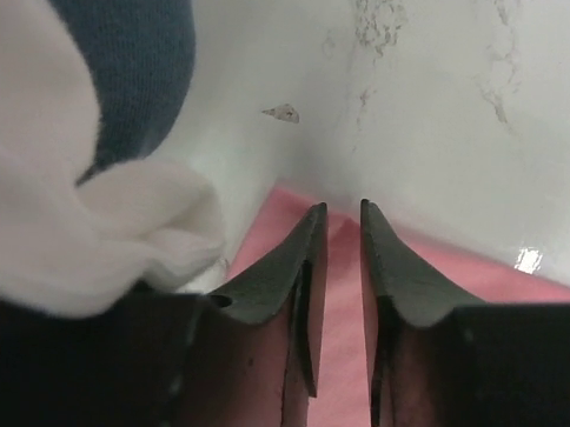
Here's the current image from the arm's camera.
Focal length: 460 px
[INFO] the cloth at (338, 412) from gripper fingertips: 8 cm.
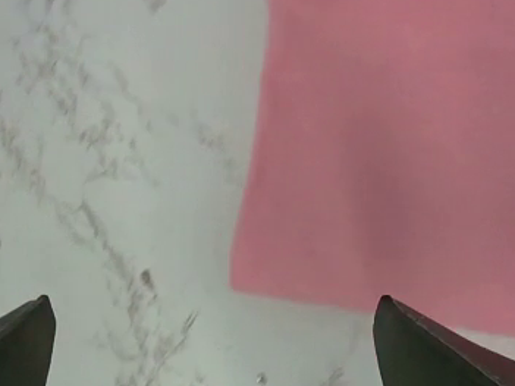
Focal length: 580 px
[INFO] the pink cloth at (474, 140) from gripper fingertips: 21 cm.
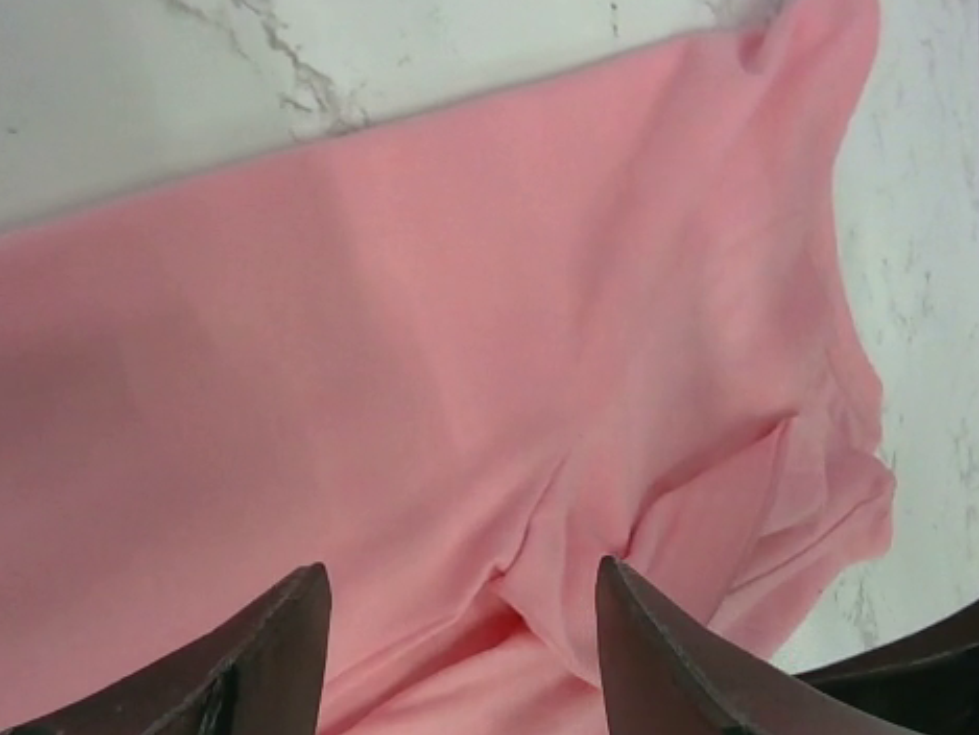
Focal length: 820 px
[INFO] the cloth at (462, 351) from gripper fingertips: 8 cm.
